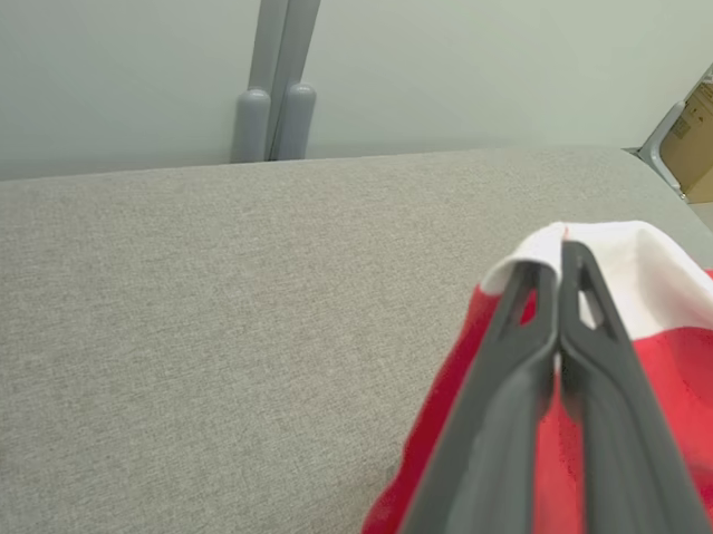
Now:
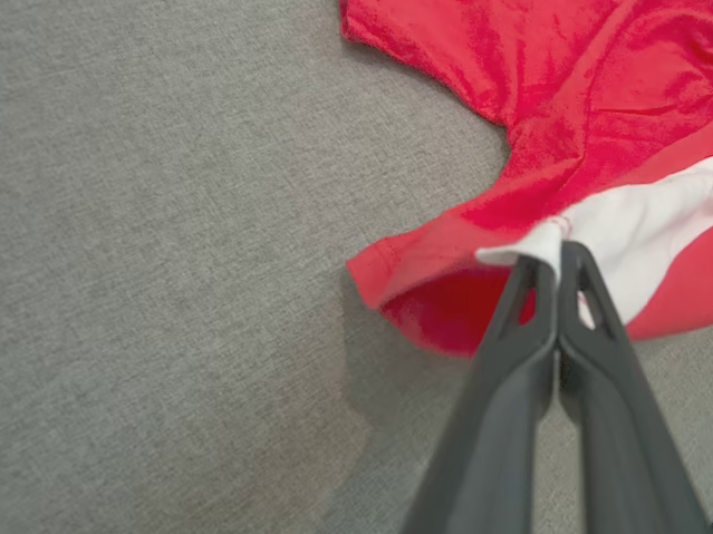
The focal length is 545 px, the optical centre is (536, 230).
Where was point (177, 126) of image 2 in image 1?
[231, 424]
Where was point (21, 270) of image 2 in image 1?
[113, 528]
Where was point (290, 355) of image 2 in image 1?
out of view
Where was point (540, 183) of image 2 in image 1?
hidden
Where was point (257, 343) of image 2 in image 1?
out of view
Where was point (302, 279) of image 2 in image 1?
out of view
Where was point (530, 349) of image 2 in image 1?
on the gripper
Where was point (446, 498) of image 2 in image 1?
on the gripper
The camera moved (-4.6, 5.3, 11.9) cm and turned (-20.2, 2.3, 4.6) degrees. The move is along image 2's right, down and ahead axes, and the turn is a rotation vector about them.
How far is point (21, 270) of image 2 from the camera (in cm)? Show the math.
Same point in image 1: (113, 528)
Lens distortion: too large to triangulate
Depth ≈ 16.2 cm
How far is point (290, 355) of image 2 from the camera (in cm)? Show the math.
Same point in image 1: out of view, so can't triangulate
Depth ≈ 18.9 cm
